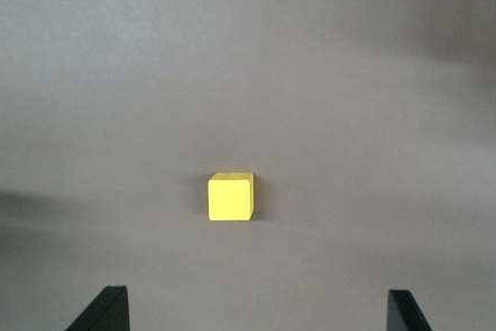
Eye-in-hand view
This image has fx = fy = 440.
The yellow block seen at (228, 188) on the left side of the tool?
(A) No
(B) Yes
(B)
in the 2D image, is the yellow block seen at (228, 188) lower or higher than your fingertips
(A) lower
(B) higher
(B)
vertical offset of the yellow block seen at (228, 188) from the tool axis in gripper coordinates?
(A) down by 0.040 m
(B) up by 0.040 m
(A)
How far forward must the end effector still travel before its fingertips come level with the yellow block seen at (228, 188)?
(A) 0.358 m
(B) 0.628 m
(A)
